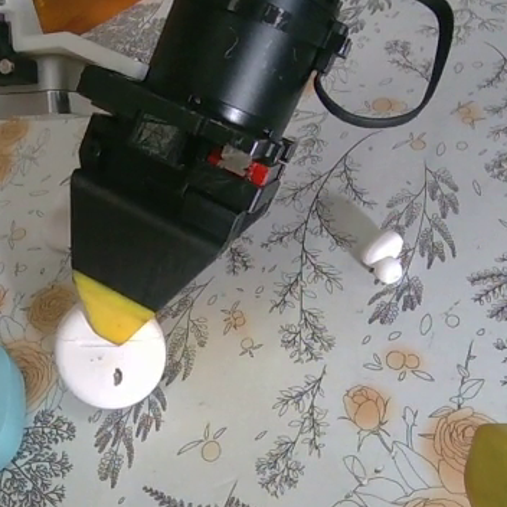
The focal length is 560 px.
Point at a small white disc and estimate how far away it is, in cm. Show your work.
Position in the image: (111, 376)
Edge pixels: (55, 350), (162, 371)
Size in pixels = sqrt((162 - 55)^2 + (371 - 350)^2) = 109 px
Actual size: about 4.9 cm
Distance = focal length * actual size / size in pixels = 560 * 4.9 / 109 = 25.2 cm
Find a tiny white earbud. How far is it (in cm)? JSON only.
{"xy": [389, 271], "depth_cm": 25.9}
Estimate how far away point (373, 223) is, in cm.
28.8
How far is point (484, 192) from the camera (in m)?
0.286
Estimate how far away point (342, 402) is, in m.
0.231
